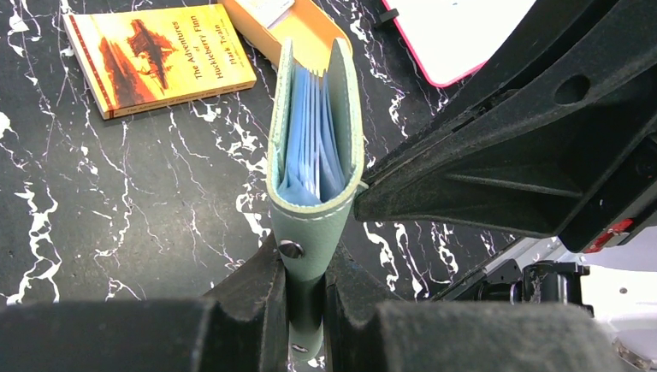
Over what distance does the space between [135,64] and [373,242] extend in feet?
1.131

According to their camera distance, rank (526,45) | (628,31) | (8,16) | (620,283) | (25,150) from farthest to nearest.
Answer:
(620,283), (8,16), (25,150), (526,45), (628,31)

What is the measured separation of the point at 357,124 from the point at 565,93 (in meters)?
0.066

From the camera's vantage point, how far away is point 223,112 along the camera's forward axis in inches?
17.04

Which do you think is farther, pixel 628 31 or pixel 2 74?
pixel 2 74

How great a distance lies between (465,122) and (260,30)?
0.382 meters

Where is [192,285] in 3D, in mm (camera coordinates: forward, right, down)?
(357, -135, 98)

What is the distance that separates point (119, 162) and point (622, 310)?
0.534 metres

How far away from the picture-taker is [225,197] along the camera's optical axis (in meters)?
0.402

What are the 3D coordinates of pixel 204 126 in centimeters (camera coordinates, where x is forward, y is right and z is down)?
(41.5, -14.2, -6.7)

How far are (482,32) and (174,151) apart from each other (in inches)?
19.10

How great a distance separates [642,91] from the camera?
0.363 ft

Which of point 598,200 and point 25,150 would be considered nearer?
point 598,200

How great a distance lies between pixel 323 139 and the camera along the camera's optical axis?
0.099 meters

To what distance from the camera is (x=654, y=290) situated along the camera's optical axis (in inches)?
14.90

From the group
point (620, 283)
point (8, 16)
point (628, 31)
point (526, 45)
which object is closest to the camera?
point (628, 31)

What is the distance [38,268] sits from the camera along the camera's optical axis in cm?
29.9

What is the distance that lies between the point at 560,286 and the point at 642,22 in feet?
1.339

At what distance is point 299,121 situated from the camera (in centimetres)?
10.0

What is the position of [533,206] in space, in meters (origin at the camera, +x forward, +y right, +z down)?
(0.152, 0.082, 0.008)

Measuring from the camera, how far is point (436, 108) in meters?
0.638

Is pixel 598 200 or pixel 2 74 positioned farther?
pixel 2 74

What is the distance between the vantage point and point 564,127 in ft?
0.419
